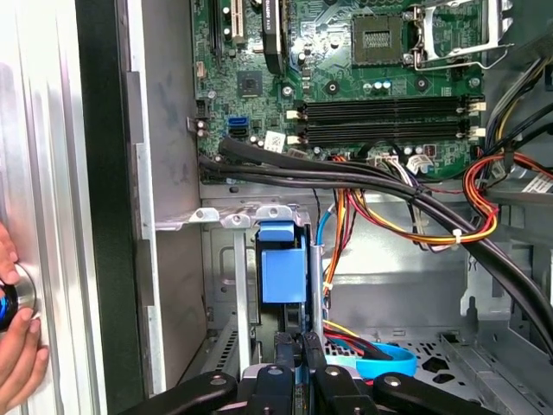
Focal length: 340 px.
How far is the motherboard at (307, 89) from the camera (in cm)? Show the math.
True size ≈ 24.4 cm
Edges: (195, 89), (481, 89)
Size in pixels = 481 - 195 = 286 px
Distance from the camera = focal length × true size / size in pixels = 340 × 24.4 / 286 = 29.0 cm
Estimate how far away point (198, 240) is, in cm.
31.2
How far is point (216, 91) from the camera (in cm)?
29.9
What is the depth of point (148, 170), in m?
0.157
